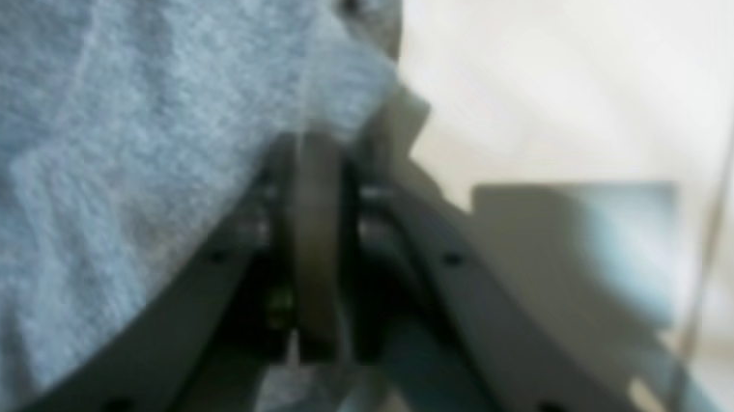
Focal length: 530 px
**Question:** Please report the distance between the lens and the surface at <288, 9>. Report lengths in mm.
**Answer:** 123 millimetres.

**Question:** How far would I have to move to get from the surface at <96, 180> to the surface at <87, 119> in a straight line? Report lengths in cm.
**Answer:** 1.7 centimetres.

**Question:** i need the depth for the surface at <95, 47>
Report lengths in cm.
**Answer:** 13.7 centimetres.

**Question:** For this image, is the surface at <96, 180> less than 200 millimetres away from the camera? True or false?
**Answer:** True.

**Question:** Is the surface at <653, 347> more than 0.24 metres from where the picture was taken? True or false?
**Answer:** False.

